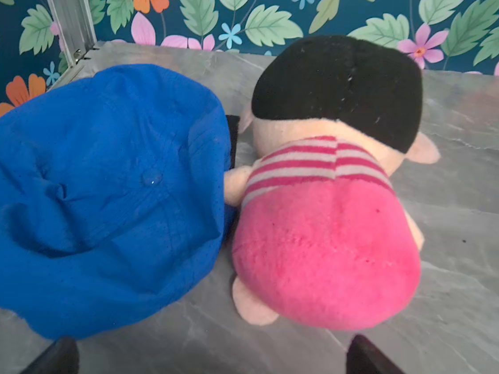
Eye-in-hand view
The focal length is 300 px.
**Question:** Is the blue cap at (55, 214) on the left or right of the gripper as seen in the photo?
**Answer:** That's left.

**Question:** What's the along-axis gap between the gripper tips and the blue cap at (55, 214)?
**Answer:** 9.8 centimetres forward.

